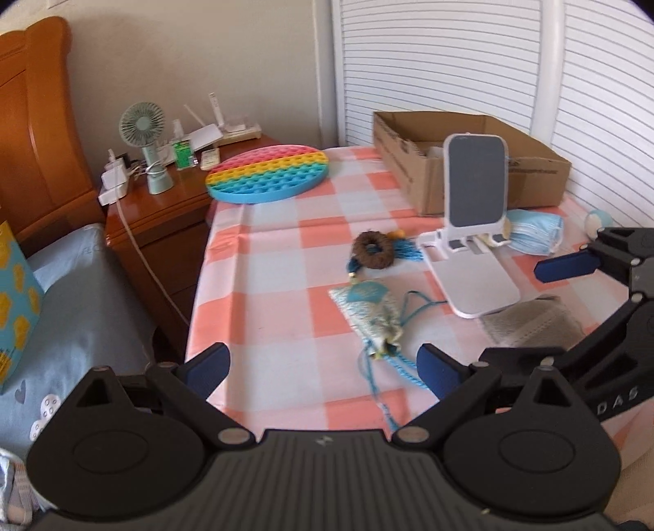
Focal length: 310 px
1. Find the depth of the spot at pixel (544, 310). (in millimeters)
202 millimeters from the camera.
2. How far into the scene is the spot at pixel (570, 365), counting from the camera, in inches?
Somewhere near 3.9 inches.
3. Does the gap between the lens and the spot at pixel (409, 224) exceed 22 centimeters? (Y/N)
Y
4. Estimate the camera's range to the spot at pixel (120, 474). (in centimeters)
4.0 centimeters or so.
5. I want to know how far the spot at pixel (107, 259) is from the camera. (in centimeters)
It's 50.3 centimeters away.
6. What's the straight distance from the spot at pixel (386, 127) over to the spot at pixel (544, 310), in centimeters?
My estimate is 32.9 centimeters.
